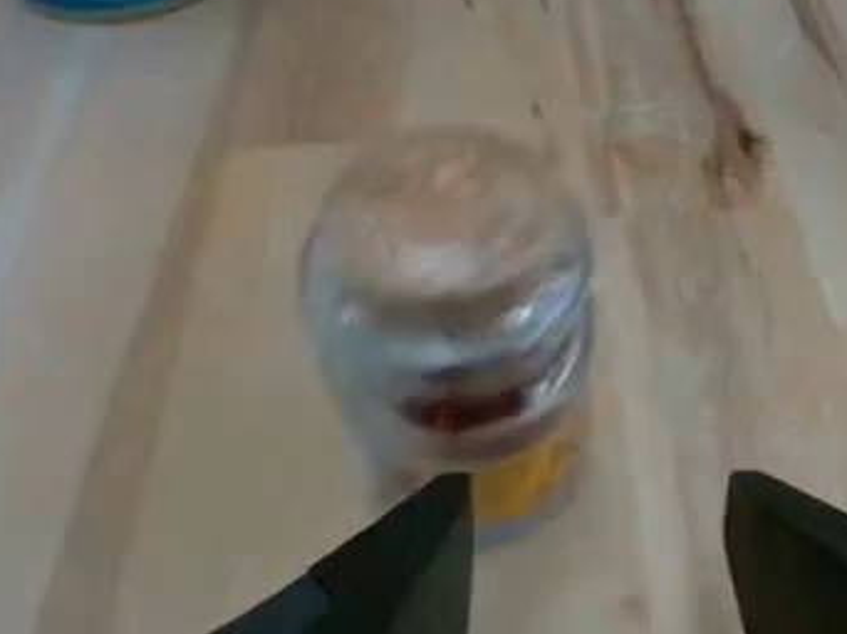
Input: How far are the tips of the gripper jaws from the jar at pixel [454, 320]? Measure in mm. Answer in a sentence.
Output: Right now, the jar at pixel [454, 320] is 35 millimetres from the gripper tips.
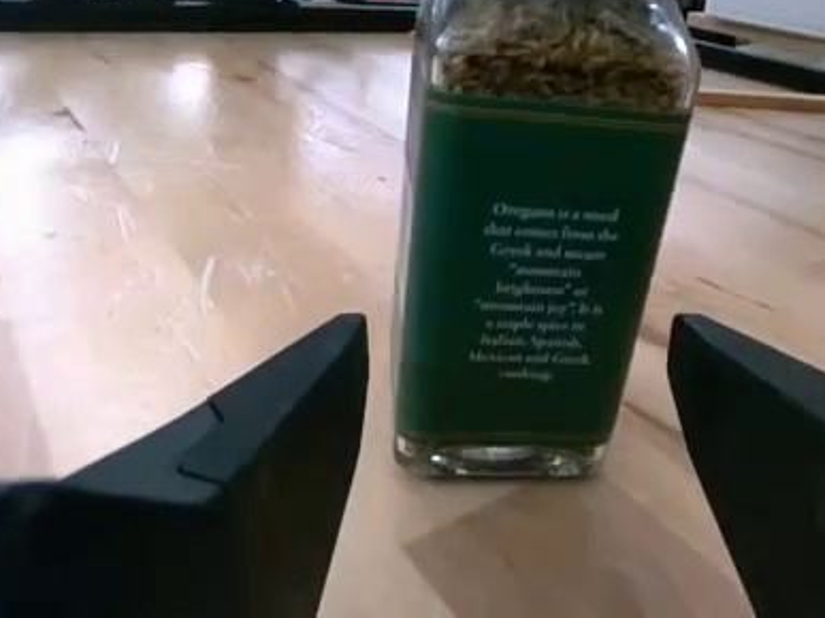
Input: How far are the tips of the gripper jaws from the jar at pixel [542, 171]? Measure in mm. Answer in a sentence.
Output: Right now, the jar at pixel [542, 171] is 28 millimetres from the gripper tips.
